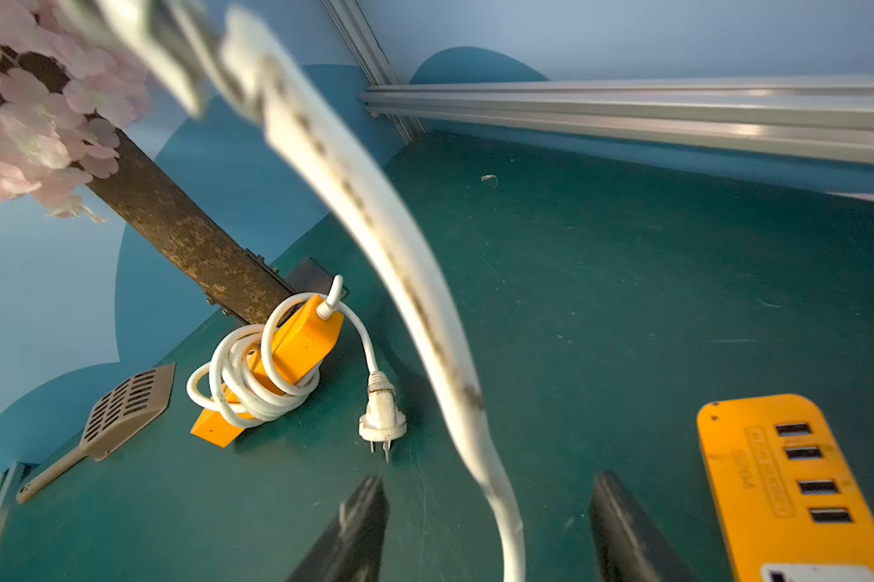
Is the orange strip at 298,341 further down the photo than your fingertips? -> no
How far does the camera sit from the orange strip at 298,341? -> 0.322 m
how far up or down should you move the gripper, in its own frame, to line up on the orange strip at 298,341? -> 0.094 m down
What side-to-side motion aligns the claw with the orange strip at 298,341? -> 0.153 m to the left
